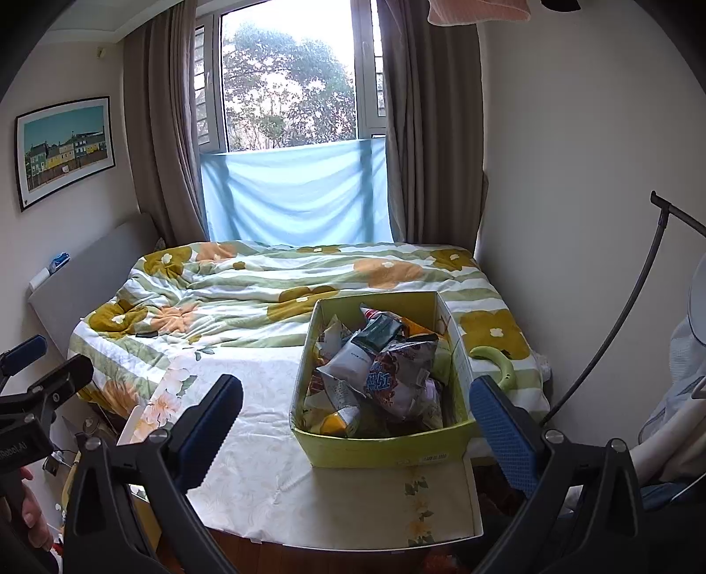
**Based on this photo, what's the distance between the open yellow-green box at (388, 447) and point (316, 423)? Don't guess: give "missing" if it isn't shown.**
10.2 cm

